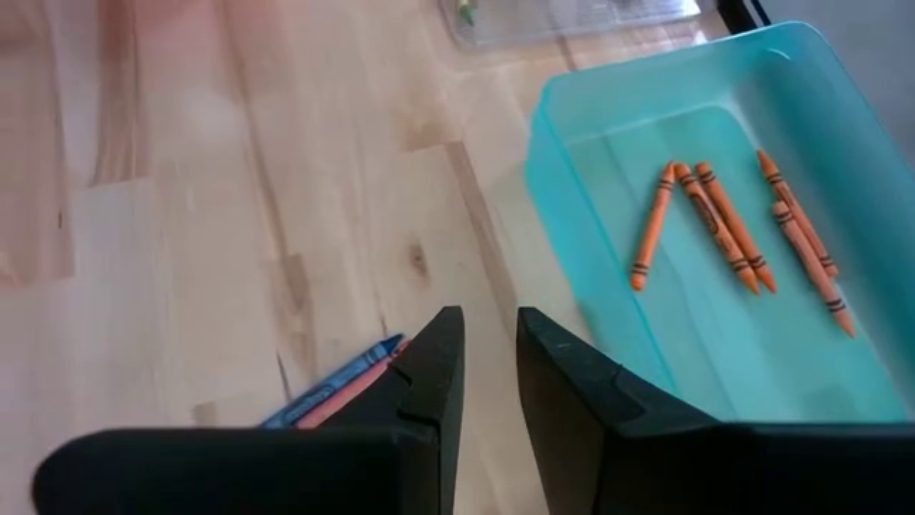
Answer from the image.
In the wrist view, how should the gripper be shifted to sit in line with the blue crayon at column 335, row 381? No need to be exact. left 7 centimetres; down 9 centimetres
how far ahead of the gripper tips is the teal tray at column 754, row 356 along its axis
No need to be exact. 14 centimetres
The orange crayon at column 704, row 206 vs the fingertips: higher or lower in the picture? higher
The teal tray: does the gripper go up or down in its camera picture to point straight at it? down
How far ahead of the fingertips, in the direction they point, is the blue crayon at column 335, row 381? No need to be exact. 10 centimetres
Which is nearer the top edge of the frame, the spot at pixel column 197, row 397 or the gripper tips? the gripper tips
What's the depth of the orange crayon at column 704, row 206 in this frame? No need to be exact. 29 centimetres
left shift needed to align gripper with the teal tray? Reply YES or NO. NO
